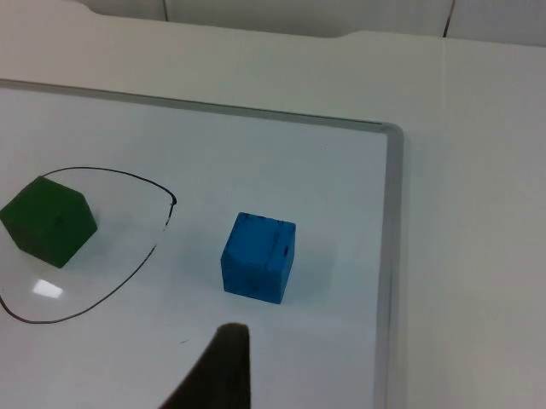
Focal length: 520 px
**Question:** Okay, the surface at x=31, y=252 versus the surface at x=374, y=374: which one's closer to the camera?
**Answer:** Looks like the surface at x=374, y=374.

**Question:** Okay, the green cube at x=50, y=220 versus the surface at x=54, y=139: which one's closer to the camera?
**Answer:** Looks like the green cube at x=50, y=220.

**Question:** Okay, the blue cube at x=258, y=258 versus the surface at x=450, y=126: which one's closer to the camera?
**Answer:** Looks like the blue cube at x=258, y=258.

